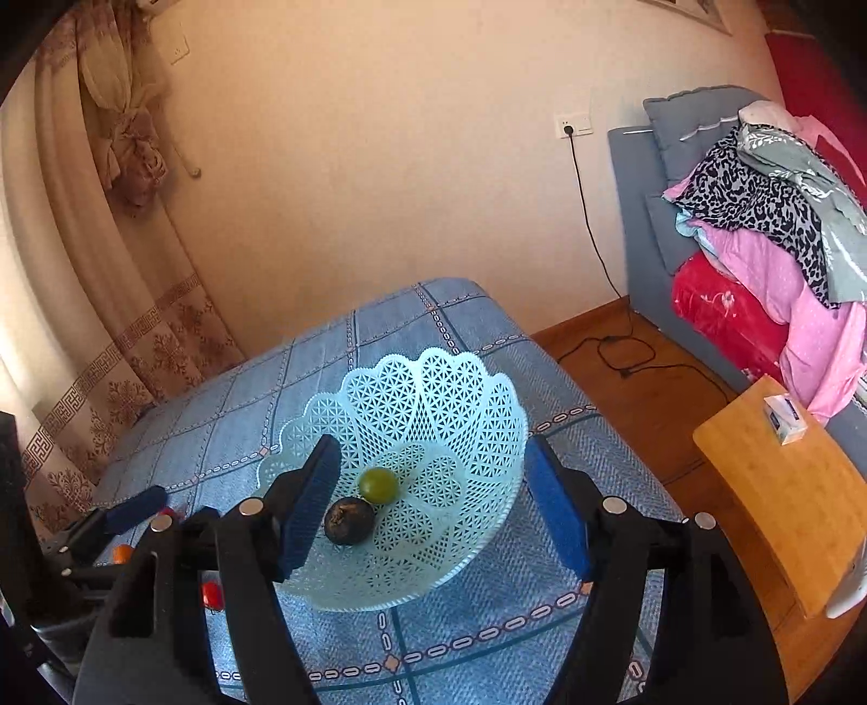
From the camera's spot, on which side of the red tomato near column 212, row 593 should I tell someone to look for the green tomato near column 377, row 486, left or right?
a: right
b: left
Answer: a
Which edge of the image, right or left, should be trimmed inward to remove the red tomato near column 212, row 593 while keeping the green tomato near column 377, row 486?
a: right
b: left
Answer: b
